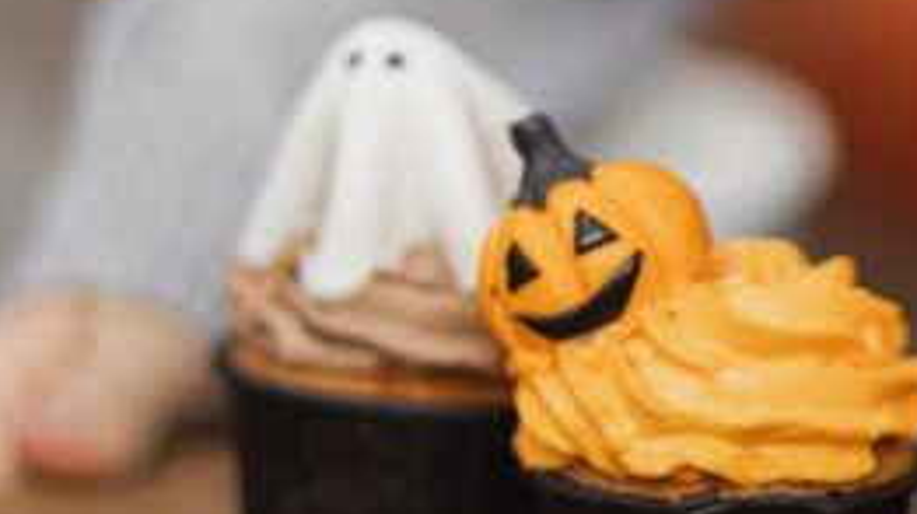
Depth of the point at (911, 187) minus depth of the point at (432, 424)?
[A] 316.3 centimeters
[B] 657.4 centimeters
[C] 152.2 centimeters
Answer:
C
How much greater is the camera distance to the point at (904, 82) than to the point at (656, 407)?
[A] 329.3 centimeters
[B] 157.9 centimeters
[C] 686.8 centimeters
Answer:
B
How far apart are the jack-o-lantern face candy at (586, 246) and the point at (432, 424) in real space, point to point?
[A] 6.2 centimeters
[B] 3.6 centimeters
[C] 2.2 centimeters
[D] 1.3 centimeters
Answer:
A
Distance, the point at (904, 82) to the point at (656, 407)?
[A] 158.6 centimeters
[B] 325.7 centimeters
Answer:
A
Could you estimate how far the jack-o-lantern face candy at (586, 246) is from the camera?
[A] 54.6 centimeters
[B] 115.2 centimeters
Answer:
B
